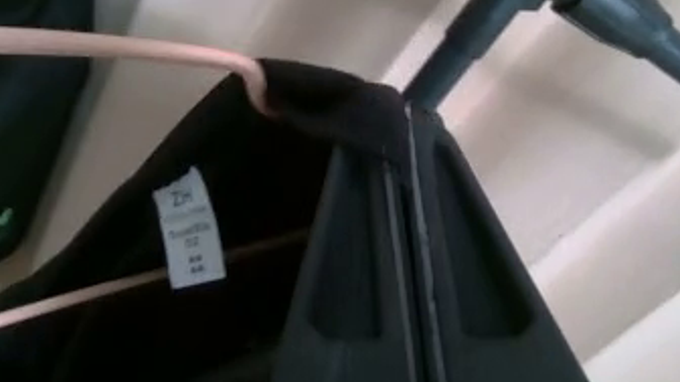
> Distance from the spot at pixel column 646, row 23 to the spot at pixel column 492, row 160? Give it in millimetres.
Looks like 345 millimetres.
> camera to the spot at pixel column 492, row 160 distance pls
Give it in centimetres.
Estimated at 64.9 centimetres.
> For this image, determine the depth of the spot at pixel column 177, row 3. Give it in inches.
I'd say 20.8 inches.
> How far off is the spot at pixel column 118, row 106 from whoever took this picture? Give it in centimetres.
Approximately 58.3 centimetres.
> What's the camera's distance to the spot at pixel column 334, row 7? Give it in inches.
It's roughly 21.9 inches from the lens.
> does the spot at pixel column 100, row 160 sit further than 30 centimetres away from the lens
yes
